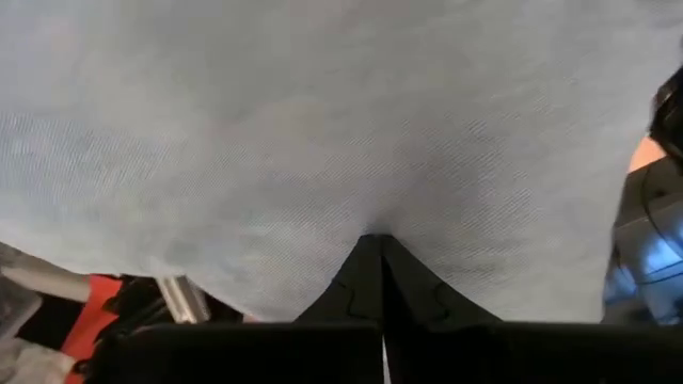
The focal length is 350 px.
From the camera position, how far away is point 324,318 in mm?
59

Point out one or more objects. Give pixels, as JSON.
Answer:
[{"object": "light blue cloth", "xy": [372, 208]}]

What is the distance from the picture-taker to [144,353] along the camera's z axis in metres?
0.036

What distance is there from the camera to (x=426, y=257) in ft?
0.371

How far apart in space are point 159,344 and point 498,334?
3.6 centimetres

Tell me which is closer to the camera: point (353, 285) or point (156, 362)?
point (156, 362)

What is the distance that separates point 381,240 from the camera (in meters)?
0.099

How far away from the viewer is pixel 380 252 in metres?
0.091

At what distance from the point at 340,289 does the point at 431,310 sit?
0.059ft

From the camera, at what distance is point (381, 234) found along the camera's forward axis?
0.111 m

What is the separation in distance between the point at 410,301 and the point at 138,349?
0.047 metres

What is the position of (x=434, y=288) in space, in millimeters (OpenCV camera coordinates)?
(19, 19, 70)

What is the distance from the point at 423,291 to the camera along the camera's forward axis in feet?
0.228

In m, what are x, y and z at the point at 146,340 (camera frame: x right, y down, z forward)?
(-0.020, 0.015, 0.035)

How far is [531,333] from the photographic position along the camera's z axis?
0.116ft
